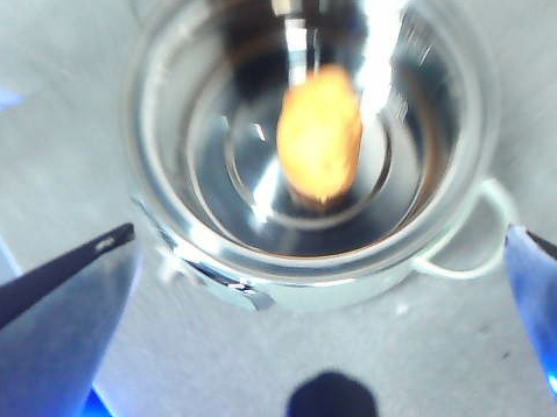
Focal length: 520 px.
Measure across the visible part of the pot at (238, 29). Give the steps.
Physical size ≈ 23.1 cm
Edge pixels: (129, 151), (495, 90)
Size in the image = √((495 − 129)² + (151 − 90)²) = 371 px
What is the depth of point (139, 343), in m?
0.410
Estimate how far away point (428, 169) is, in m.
0.402
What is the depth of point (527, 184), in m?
0.457
